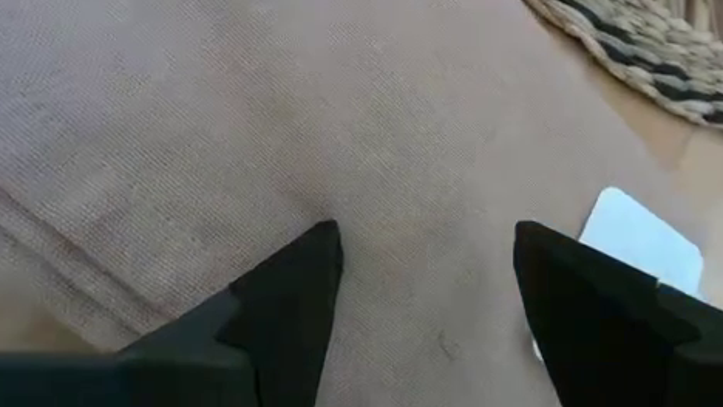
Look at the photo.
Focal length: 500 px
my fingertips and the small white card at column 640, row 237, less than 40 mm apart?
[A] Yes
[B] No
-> [B] No
